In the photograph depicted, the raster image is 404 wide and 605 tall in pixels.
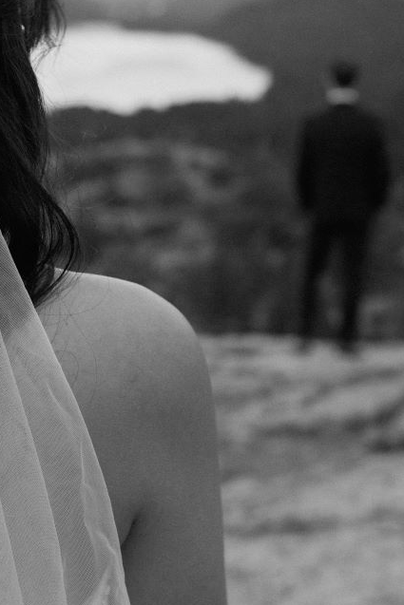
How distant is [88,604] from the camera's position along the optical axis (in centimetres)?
96

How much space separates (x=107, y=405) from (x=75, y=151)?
32 cm

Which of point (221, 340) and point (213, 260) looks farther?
point (213, 260)

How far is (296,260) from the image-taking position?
17001 millimetres

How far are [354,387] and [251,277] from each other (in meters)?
9.92

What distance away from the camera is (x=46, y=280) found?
101 cm

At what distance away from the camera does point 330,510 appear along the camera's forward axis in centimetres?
396

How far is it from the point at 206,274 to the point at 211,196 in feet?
27.4

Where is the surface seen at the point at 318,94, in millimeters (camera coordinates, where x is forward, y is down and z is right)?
(29937, -5700, 3210)

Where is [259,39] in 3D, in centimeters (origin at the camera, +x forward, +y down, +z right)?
(3320, -803, 175)

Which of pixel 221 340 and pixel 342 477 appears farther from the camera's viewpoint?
pixel 221 340

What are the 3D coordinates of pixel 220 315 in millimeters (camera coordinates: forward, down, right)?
(14312, 169, 233)

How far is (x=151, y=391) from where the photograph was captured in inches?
38.4

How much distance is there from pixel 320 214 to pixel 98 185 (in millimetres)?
17430

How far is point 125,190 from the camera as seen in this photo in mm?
23386

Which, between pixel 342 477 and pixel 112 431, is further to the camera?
pixel 342 477

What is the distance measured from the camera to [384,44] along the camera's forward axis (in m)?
41.4

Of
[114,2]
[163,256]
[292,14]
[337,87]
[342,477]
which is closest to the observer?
[342,477]

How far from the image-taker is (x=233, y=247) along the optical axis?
19.0 m

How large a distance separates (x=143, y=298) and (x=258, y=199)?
21612mm

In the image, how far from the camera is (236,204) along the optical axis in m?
22.4

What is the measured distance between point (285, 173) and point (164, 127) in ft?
22.9

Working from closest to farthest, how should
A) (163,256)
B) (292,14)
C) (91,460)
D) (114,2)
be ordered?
(91,460), (114,2), (163,256), (292,14)
